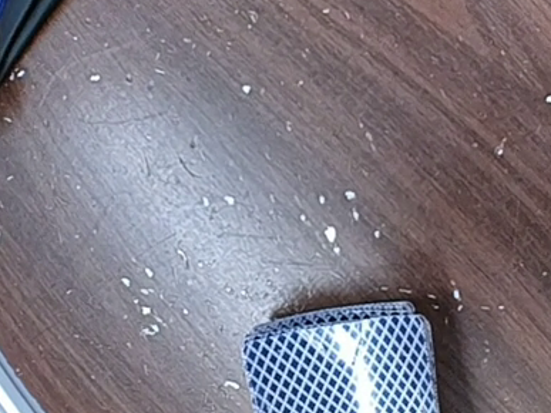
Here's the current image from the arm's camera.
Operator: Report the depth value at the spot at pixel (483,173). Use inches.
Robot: Approx. 6.0 inches
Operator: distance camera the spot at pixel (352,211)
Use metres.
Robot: Approx. 0.167 metres
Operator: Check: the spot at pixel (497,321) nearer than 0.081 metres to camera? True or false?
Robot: False
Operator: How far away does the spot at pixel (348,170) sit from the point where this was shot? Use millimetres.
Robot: Approx. 166 millimetres
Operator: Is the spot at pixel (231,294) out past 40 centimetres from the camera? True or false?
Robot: False
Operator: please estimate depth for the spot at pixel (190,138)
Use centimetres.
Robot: Approx. 18.4 centimetres
